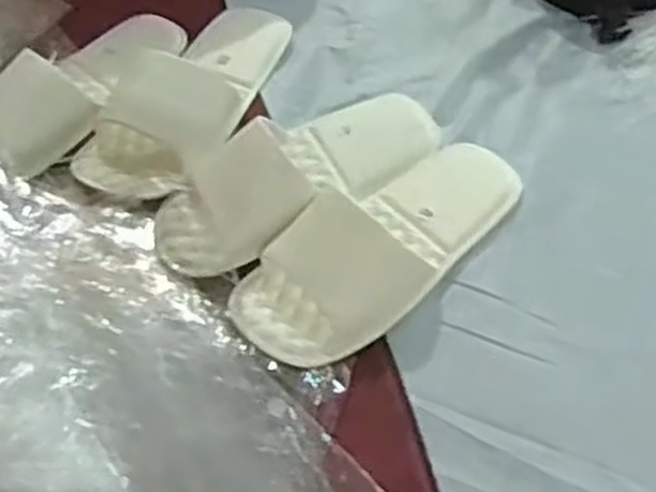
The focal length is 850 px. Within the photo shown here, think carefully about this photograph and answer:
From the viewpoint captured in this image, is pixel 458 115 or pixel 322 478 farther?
pixel 458 115

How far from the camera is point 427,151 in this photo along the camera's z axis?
0.666m

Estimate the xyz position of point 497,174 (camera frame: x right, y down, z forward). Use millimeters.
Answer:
(129, -55, 644)

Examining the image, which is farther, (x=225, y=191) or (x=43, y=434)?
(x=225, y=191)

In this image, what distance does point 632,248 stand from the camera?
0.597m

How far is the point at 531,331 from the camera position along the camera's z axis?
0.578 m

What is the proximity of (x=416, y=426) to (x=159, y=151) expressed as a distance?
0.288 m

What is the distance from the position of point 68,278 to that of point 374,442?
0.235m

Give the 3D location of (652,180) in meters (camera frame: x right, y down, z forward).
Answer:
(0.239, -0.049, 0.627)

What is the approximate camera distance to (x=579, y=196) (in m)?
0.629

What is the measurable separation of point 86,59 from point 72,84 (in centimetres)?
7.3

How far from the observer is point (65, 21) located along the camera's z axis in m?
0.789

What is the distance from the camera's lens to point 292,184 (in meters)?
0.607

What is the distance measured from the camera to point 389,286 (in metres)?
0.596

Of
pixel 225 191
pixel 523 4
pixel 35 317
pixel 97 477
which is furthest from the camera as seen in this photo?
pixel 523 4

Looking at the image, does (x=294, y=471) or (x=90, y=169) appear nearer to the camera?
(x=294, y=471)

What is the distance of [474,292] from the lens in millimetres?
597

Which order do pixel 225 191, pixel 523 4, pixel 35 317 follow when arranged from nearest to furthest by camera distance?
pixel 35 317, pixel 225 191, pixel 523 4

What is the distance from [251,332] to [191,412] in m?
0.066

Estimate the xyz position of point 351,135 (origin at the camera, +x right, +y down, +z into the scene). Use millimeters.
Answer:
(18, -88, 672)

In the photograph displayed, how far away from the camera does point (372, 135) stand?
67.4cm

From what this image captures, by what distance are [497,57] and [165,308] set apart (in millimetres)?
357

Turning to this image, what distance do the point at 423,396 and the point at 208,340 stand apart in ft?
0.478
